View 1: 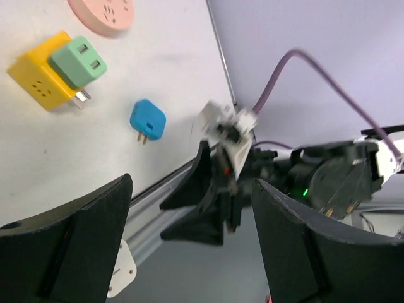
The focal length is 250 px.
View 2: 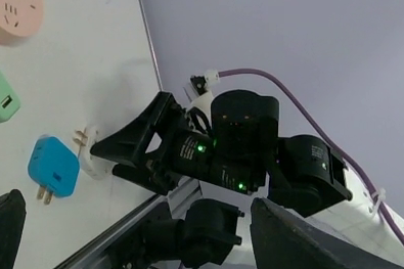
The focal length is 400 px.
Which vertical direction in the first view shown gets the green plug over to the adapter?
Down.
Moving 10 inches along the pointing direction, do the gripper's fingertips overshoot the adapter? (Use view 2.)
Yes.
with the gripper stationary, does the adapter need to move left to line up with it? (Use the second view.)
No.
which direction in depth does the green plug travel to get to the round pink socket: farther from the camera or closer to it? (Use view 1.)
Farther.
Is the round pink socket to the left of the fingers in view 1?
Yes.
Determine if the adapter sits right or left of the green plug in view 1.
Right.
